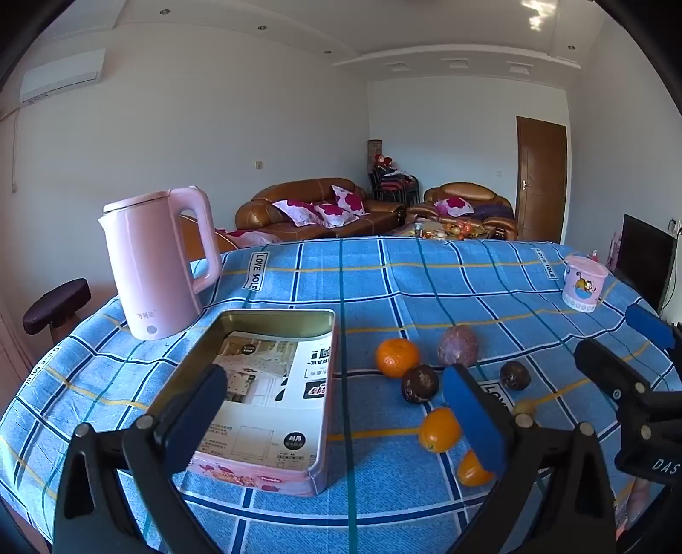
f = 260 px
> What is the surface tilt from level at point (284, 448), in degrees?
0
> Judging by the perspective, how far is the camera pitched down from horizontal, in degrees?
25
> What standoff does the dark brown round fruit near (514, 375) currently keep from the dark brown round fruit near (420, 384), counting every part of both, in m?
0.074
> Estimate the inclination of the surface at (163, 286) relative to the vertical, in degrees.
9
